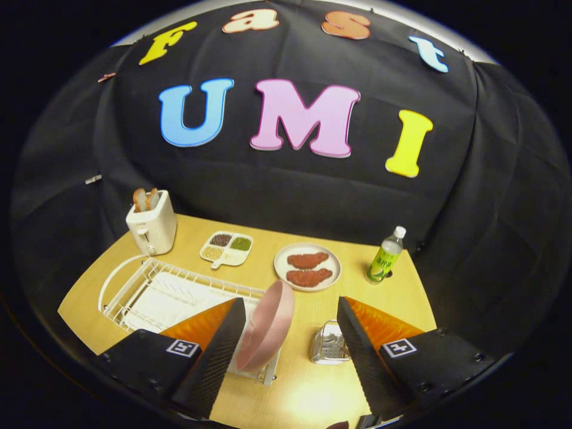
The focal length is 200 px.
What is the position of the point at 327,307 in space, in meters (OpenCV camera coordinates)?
(0.101, 0.263, 0.427)

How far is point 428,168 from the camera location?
61.5 centimetres

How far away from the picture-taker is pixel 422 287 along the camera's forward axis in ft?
1.538

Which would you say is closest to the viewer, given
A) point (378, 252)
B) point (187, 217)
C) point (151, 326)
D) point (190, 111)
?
point (151, 326)

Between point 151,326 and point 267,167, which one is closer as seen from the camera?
point 151,326

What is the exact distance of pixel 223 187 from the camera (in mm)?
732

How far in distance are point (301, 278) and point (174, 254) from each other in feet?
1.362

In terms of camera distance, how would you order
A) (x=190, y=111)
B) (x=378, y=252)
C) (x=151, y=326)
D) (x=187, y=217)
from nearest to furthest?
1. (x=151, y=326)
2. (x=378, y=252)
3. (x=190, y=111)
4. (x=187, y=217)

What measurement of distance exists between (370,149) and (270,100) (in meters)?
0.397

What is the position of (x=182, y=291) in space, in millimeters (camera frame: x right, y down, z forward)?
(-270, 222, 417)

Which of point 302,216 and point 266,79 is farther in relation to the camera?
point 302,216

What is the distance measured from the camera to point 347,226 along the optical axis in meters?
0.782

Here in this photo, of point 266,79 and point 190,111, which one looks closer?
point 266,79

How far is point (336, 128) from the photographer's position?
0.583 m

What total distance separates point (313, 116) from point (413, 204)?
0.574m

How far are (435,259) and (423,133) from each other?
688mm

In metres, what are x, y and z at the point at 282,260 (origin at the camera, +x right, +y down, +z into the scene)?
(-0.011, 0.156, 0.571)

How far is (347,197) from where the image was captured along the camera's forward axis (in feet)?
2.342

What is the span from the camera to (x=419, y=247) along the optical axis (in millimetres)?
844

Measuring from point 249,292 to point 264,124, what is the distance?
0.589 meters

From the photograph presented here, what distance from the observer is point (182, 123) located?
597mm

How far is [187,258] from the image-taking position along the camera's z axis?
0.548m

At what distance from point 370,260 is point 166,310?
63.0 centimetres
